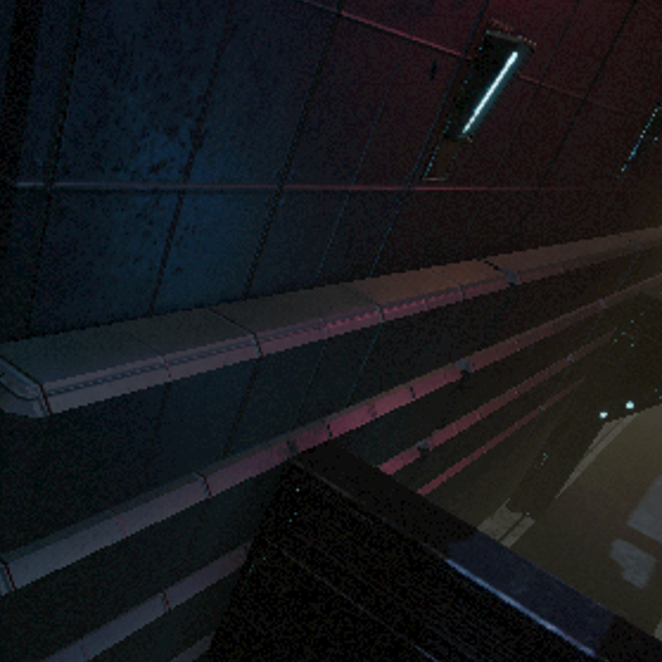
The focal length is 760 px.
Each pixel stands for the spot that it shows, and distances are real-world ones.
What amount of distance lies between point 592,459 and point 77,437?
20423 millimetres

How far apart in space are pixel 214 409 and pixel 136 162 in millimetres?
1427

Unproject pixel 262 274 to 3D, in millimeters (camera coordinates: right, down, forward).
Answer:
(-386, -285, 4181)

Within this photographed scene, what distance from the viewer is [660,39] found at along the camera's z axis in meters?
8.56

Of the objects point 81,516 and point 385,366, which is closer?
point 81,516

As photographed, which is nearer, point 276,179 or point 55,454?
point 55,454

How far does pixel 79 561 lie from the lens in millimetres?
3458

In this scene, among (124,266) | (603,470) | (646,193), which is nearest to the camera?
(124,266)

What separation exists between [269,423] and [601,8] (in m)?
4.12

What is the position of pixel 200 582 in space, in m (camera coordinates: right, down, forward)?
(-0.89, 1.73, 5.01)

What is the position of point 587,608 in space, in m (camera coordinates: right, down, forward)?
(1.50, 1.68, 4.73)

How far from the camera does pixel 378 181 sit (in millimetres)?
4859

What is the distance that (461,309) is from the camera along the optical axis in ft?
22.4

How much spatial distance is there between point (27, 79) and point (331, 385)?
10.3 feet

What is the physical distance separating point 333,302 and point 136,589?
222 cm

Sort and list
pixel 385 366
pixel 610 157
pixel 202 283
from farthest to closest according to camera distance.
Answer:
pixel 610 157 > pixel 385 366 > pixel 202 283

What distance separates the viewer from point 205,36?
9.96 ft

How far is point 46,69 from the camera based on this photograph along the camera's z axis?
8.03ft

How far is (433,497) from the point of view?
10.1 m

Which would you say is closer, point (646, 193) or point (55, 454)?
point (55, 454)

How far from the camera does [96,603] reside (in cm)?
380

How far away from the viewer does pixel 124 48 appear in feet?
8.87

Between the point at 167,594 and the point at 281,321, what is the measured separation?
6.37 ft
